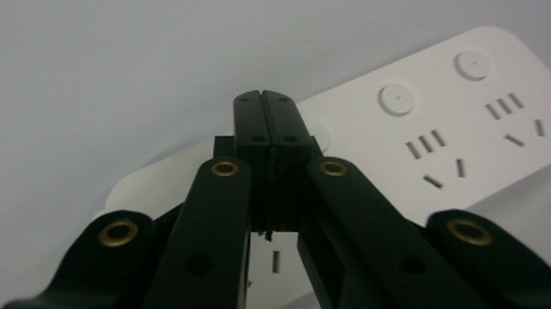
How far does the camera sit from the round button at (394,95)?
13.9 cm
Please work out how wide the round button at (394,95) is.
1.4 cm
